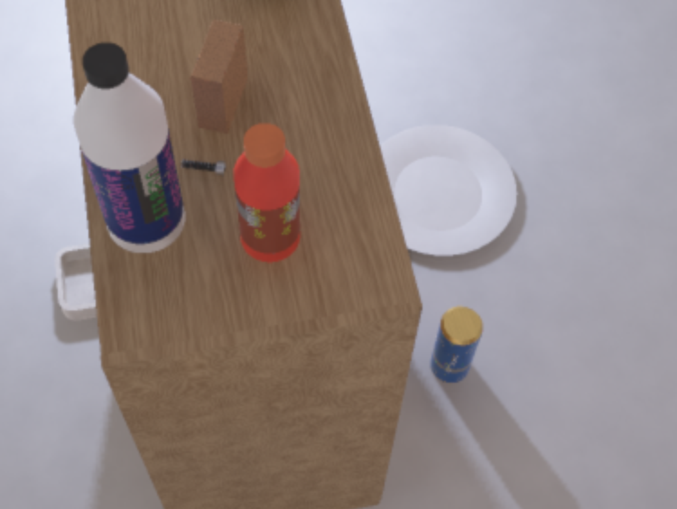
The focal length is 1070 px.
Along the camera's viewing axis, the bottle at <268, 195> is seventy-nine centimetres out.
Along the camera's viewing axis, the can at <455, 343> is one hundred thirty-two centimetres out.
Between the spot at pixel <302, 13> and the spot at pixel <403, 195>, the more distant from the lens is the spot at pixel <403, 195>.
